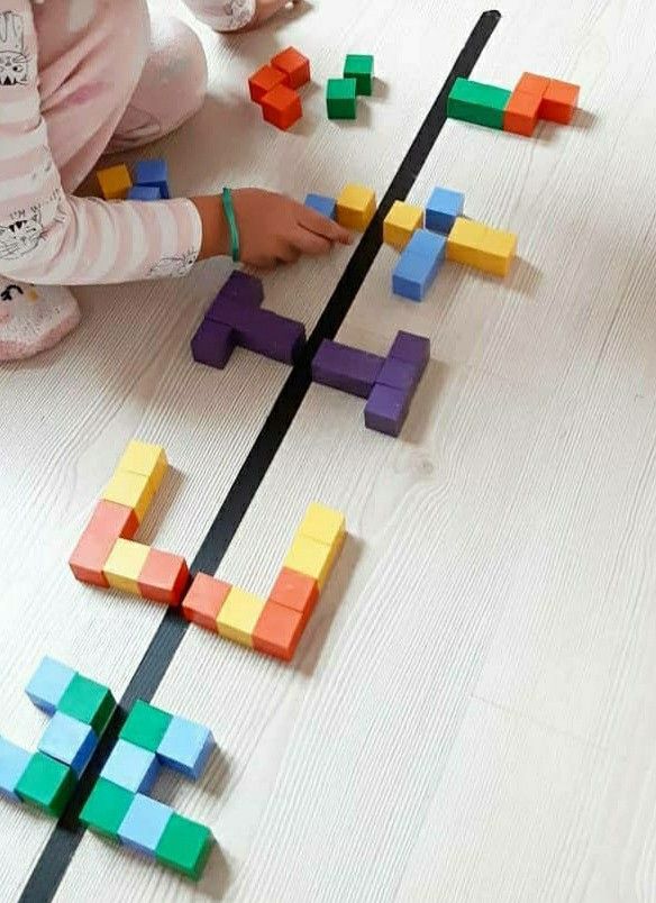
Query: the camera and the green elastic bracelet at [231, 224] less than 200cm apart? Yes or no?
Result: yes
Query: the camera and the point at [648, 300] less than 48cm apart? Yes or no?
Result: no
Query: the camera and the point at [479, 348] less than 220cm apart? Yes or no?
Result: yes
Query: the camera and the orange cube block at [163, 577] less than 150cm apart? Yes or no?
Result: yes
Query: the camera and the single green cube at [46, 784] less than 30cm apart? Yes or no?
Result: no
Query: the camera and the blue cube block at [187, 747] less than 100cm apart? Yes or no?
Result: yes
